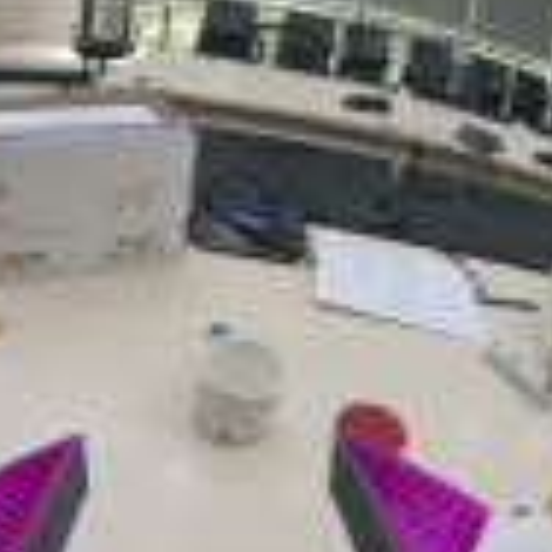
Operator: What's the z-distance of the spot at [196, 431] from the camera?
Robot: 1.7 ft
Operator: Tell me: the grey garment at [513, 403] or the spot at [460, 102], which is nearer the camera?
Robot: I can't tell, because I don't see any grey garment.
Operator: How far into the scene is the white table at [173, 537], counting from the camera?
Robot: 1.4 ft
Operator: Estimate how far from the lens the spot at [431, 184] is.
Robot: 7.2 ft
